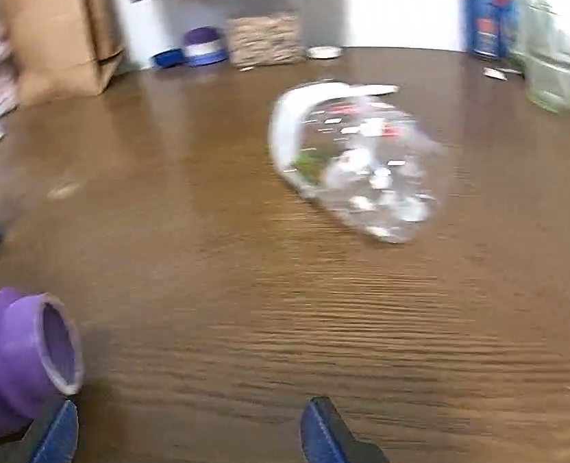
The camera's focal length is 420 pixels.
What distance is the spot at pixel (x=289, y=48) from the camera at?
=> It's about 0.512 meters away.
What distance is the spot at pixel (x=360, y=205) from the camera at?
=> It's about 0.214 meters away.
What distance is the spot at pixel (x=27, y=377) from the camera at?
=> It's about 0.119 meters away.
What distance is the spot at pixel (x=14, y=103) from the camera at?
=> It's about 0.608 meters away.
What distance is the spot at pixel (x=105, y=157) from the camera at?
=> It's about 0.358 meters away.
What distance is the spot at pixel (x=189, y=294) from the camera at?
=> It's about 0.207 meters away.
